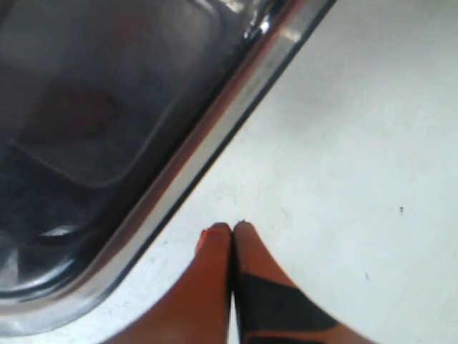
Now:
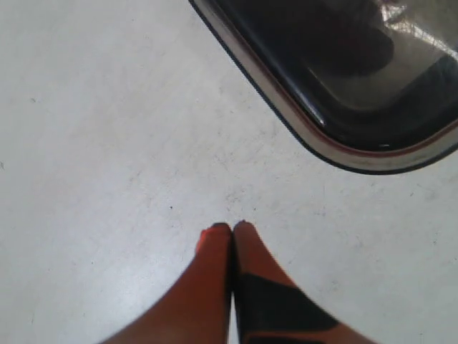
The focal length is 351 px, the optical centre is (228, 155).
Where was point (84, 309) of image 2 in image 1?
out of view
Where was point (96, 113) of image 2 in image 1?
out of view
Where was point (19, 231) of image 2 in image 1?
out of view
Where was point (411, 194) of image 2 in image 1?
hidden
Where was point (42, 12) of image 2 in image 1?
out of view
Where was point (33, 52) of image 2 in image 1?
out of view
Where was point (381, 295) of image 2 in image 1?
out of view
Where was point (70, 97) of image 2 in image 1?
out of view
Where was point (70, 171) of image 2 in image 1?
out of view
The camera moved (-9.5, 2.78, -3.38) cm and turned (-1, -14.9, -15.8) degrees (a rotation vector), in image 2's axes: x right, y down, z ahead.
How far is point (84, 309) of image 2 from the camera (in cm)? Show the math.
In image 1: out of view, so can't triangulate
Estimated depth ≈ 29.3 cm
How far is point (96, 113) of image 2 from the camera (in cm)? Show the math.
In image 1: out of view, so can't triangulate
Estimated depth ≈ 26.3 cm
